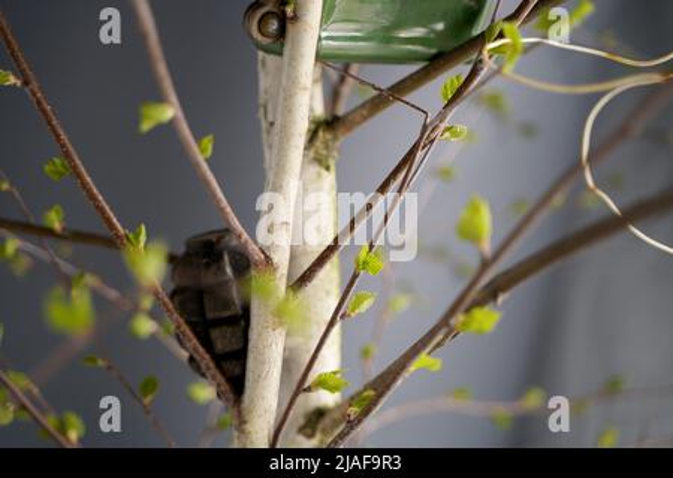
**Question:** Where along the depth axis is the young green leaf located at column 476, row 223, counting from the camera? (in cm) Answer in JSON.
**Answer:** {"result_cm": 37.0}

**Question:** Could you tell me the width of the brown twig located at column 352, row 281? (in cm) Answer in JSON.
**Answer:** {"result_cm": 0.4}

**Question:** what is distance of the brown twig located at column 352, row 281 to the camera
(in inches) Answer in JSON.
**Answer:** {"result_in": 18.3}

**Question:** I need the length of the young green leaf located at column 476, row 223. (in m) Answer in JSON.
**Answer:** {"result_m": 0.021}

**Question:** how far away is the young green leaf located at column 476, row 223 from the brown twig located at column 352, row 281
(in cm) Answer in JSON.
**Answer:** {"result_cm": 10.9}

